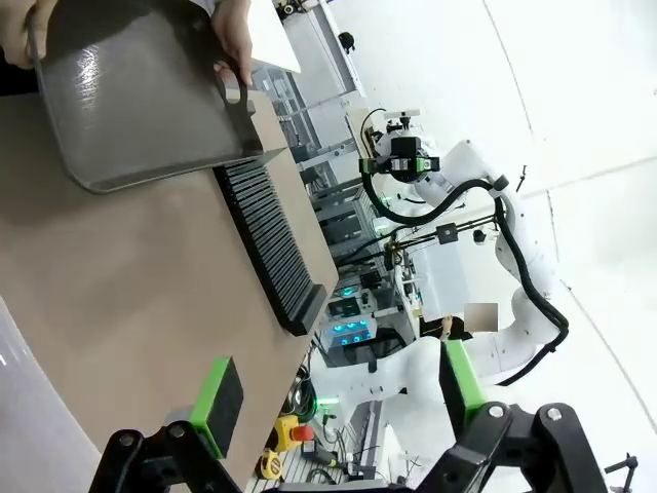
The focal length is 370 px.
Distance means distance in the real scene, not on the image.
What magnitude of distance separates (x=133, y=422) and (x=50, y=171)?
29.1 centimetres

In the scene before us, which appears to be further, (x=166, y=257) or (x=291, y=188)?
(x=291, y=188)

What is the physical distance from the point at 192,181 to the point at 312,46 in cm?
361.1

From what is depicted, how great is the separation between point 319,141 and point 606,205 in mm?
3599

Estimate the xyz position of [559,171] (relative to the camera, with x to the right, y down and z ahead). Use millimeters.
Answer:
(2689, -941, 3682)

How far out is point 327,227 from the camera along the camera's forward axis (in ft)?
9.108

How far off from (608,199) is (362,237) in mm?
3398

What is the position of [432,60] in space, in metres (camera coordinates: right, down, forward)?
(1.123, -2.073, 3.552)

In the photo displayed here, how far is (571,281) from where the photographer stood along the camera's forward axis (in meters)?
4.061

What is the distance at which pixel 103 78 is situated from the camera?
333 mm

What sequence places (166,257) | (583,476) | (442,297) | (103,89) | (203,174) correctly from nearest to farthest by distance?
(583,476), (103,89), (166,257), (203,174), (442,297)

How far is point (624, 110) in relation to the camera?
314.5cm

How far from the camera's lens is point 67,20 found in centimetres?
28.4

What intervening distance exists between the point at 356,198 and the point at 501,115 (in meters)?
2.301

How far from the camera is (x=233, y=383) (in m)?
0.133

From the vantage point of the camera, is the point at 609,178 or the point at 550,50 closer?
the point at 550,50

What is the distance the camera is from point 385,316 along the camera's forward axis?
2948 millimetres

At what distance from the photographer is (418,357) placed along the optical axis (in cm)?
95.8

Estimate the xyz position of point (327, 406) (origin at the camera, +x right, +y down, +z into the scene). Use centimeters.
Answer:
(-0.2, 43.3, 98.5)

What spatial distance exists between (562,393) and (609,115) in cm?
314.1

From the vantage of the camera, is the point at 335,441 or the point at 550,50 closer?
the point at 335,441

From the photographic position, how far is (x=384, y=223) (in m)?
2.710

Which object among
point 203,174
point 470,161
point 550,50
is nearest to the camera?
point 203,174
